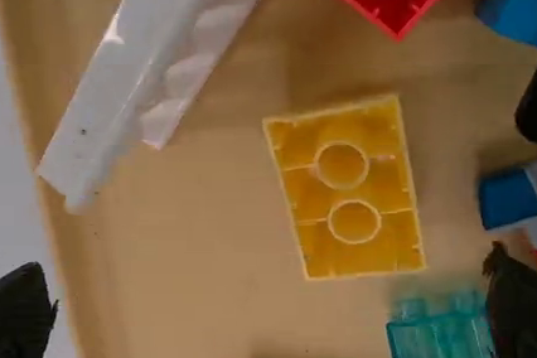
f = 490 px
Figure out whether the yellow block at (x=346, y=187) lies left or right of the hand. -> Right
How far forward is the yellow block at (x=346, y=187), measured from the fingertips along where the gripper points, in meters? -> 0.030 metres
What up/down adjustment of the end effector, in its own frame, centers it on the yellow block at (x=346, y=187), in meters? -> Up by 0.003 metres
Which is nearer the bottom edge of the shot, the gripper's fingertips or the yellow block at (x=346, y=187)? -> The gripper's fingertips
